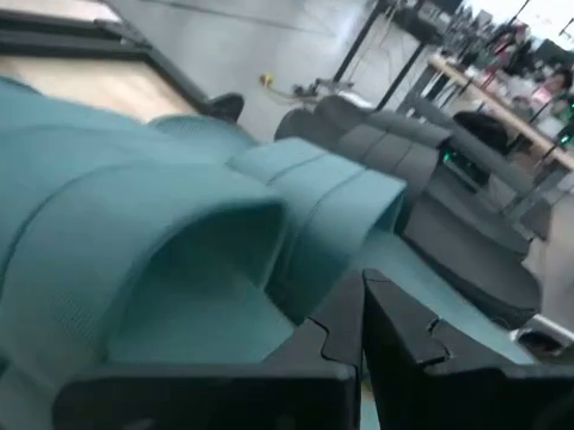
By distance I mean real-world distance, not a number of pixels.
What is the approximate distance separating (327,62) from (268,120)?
169.5 centimetres

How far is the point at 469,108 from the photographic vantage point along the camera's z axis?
2932 millimetres

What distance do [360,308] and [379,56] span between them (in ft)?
12.075

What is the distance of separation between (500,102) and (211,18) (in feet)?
8.230

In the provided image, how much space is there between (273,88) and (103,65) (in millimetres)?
2597

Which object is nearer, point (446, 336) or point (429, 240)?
point (446, 336)

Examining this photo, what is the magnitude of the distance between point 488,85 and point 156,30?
2.411 m

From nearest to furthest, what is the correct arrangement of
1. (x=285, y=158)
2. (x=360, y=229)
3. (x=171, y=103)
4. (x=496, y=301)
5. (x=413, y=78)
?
(x=360, y=229), (x=285, y=158), (x=496, y=301), (x=171, y=103), (x=413, y=78)

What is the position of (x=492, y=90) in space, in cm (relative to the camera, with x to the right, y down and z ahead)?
(150.4, -91.8, 271.5)

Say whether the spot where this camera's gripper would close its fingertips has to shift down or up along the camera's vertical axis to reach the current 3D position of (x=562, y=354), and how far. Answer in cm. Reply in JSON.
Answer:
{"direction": "down", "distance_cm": 9.2}

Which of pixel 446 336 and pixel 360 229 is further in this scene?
pixel 360 229

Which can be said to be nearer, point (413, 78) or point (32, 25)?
point (32, 25)

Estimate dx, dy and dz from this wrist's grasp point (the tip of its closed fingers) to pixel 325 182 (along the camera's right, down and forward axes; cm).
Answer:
(-0.3, -3.4, 7.2)

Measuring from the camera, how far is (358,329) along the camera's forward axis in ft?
0.229

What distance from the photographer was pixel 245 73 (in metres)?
3.002

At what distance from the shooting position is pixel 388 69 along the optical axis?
335.5cm

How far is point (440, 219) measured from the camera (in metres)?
0.299

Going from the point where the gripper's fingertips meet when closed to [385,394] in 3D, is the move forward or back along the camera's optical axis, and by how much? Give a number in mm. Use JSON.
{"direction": "back", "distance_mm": 30}

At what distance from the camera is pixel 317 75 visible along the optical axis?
3.659m

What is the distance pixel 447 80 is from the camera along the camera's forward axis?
115.99 inches

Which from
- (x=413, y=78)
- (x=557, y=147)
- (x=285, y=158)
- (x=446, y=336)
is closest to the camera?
(x=446, y=336)

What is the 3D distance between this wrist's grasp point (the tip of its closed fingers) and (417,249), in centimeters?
16.4

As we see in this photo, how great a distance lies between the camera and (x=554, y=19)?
3.151 meters

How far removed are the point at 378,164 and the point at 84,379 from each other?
24.5cm

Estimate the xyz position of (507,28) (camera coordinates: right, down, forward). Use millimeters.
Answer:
(1793, -1524, 2990)

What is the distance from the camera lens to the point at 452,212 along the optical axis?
31.9 cm

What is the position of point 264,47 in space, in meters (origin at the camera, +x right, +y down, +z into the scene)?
(-0.193, -1.528, 3.577)
